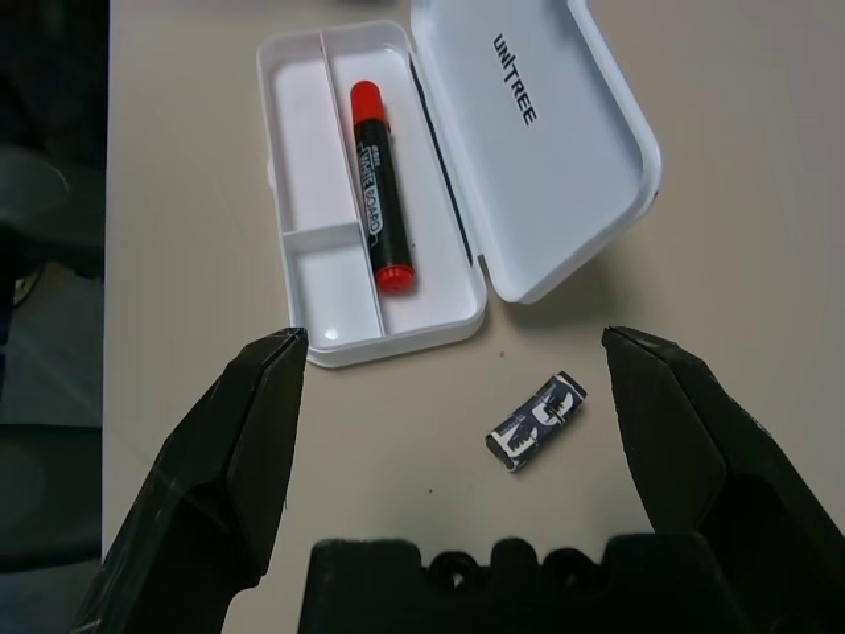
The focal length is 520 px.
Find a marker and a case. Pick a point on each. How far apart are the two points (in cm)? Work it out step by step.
Marker: at (383, 205), depth ≈ 24.0 cm
Case: at (511, 188), depth ≈ 22.4 cm
Offset across the image ≈ 5.6 cm
Depth offset = 24.0 - 22.4 = 1.6 cm
Straight-line distance = √(offset across the image² + depth offset²) = √(5.6² + 1.6²) = 5.8 cm
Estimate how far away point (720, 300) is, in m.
0.239
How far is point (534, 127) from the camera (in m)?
0.213
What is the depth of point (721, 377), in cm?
22.3
